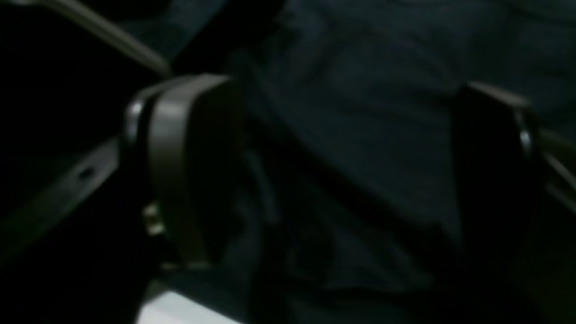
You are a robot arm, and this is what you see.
The actual distance between the surface at (573, 79) and the surface at (390, 196) is close to ten centimetres.
The actual distance between the surface at (440, 51) and the surface at (543, 264) is close to fourteen centimetres.
The actual distance between the surface at (330, 2) and the surface at (280, 18) is close to three centimetres.
The camera sees the surface at (440, 51) at a depth of twenty centimetres.
